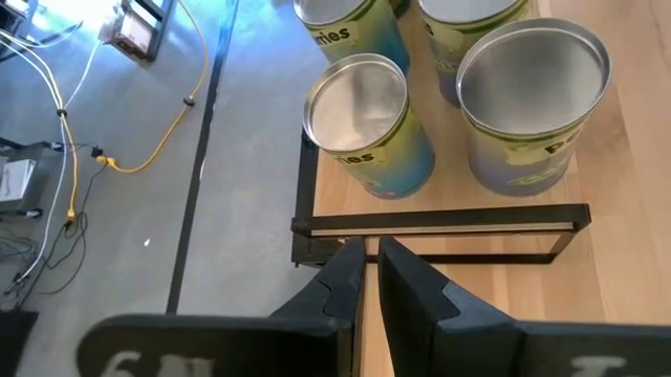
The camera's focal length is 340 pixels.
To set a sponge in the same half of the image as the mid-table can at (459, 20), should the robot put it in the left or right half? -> right
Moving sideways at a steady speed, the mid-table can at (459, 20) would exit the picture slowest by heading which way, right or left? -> left
